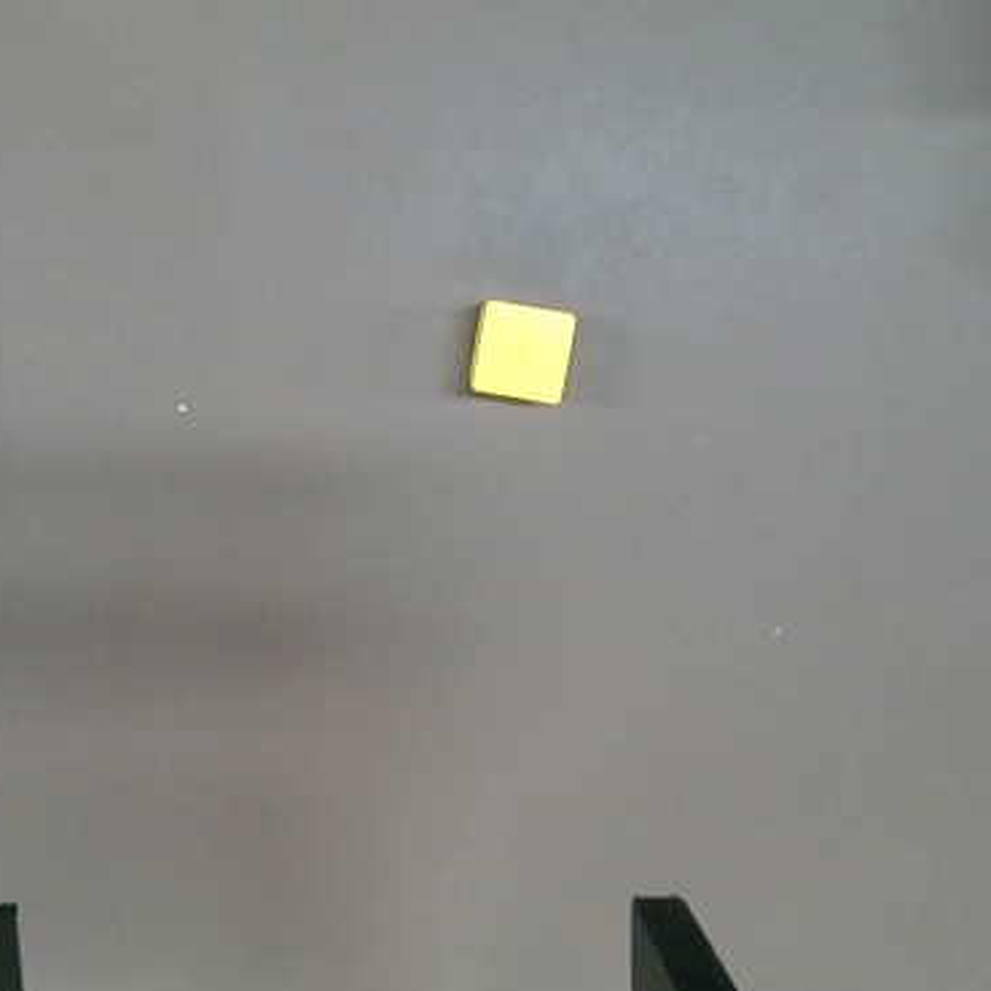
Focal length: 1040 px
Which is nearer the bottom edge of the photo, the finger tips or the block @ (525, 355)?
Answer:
The finger tips.
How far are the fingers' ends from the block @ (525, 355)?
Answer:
About 44.1 centimeters.
